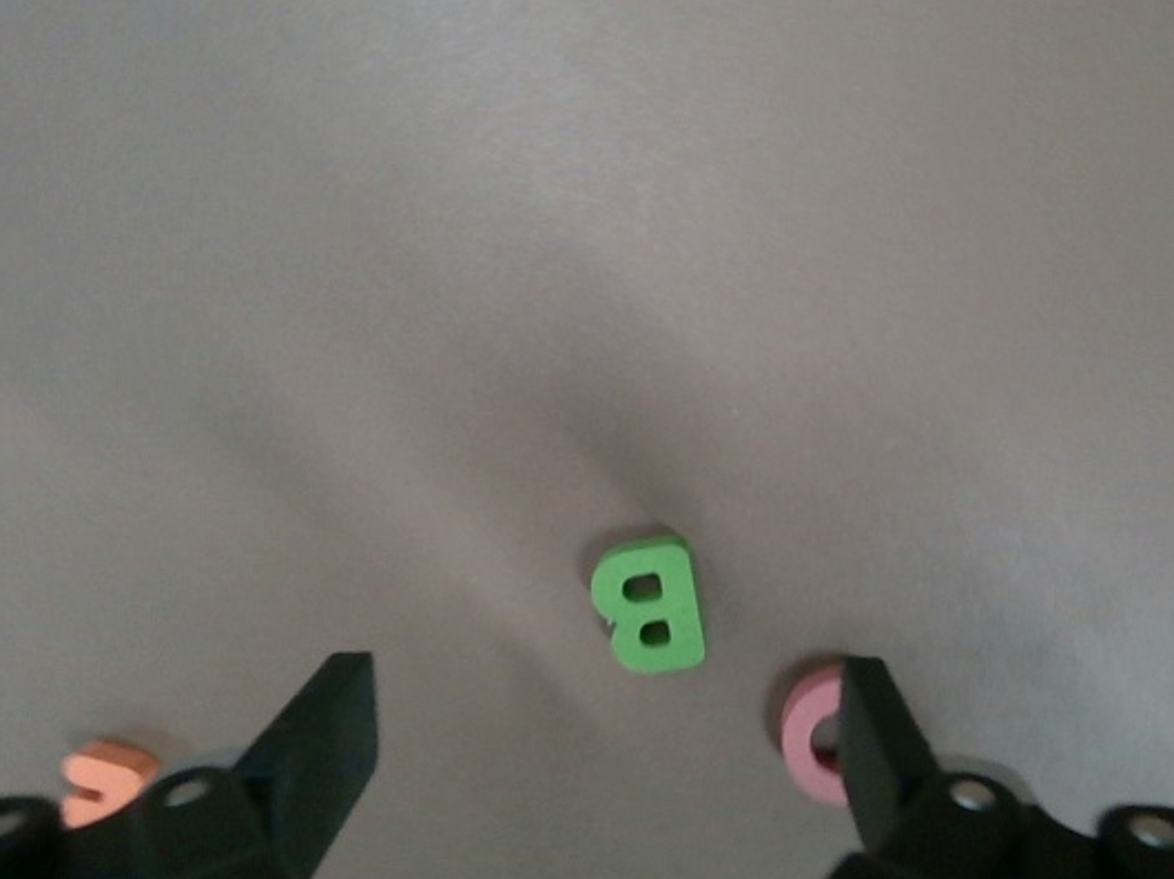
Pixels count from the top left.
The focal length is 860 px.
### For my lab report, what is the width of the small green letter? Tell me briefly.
Somewhere near 0.9 inches.

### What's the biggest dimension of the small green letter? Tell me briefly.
1.3 inches or so.

